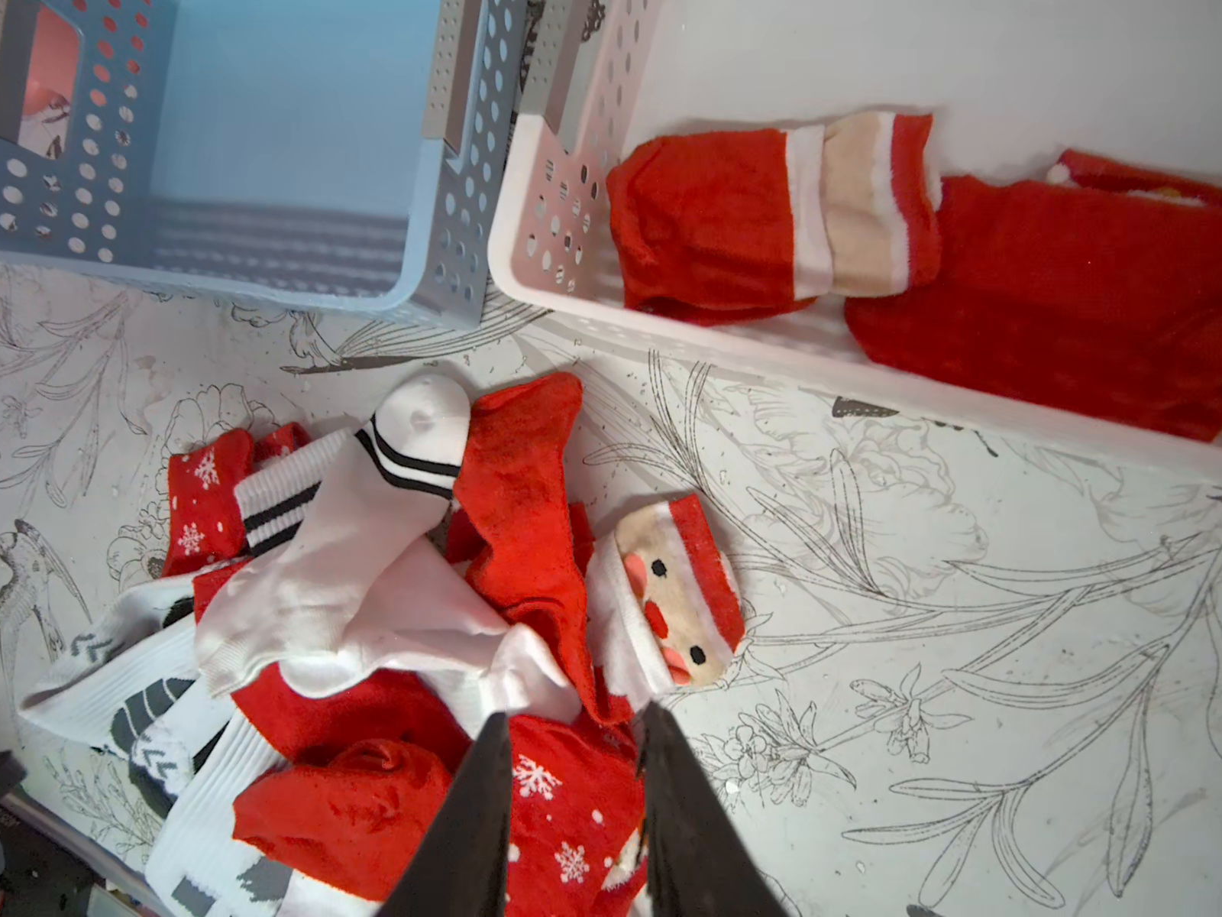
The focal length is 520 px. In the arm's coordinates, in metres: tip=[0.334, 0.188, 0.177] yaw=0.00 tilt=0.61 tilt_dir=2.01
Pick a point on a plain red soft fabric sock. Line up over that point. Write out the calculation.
Plain red soft fabric sock: at (1116, 307)
Going straight down, the gripper lands at: (667, 598)
Offset right in the picture: about 0.165 m
Offset up in the picture: about 0.108 m
Picture right, in the arm's axes = (cos(yaw), sin(yaw)) = (cos(0.00), sin(0.00)) = (1.000, 0.000)
Picture up, in the arm's axes = (-sin(yaw), cos(yaw)) = (0.000, 1.000)
Move = offset right * picture right + offset up * picture up = 0.165 * (1.000, 0.000) + 0.108 * (0.000, 1.000) = (0.165, 0.108) m
Target = tip + move = (0.334, 0.188) + (0.165, 0.108) = (0.499, 0.296) m
Distance to move = sqrt(0.165^2 + 0.108^2) = 0.197 m
Lined up to begin with (within 0.02 m)? 0.197 >= 0.02, so no
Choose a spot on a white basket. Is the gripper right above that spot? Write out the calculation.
White basket: at (1172, 84)
Going straight down, the gripper lands at: (667, 598)
Offset right in the picture: about 0.199 m
Offset up in the picture: about 0.196 m
Picture right, in the arm's axes = (cos(yaw), sin(yaw)) = (cos(0.00), sin(0.00)) = (1.000, 0.000)
Picture up, in the arm's axes = (-sin(yaw), cos(yaw)) = (0.000, 1.000)
Move = offset right * picture right + offset up * picture up = 0.199 * (1.000, 0.000) + 0.196 * (0.000, 1.000) = (0.199, 0.196) m
Target = tip + move = (0.334, 0.188) + (0.199, 0.196) = (0.533, 0.384) m
Distance to move = sqrt(0.199^2 + 0.196^2) = 0.279 m
Lined up (within 0.02 m)? 0.279 >= 0.02, so no
